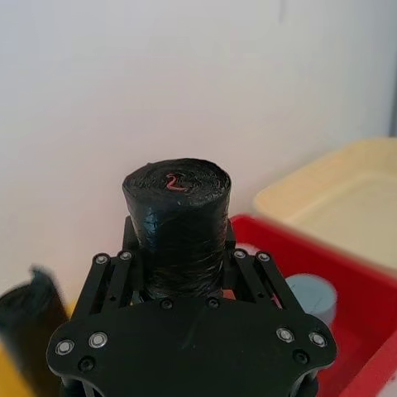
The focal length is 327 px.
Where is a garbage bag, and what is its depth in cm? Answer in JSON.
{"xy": [177, 207], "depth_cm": 12.9}
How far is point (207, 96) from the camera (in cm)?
42.5
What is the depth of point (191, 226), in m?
0.135
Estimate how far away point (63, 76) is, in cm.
32.4
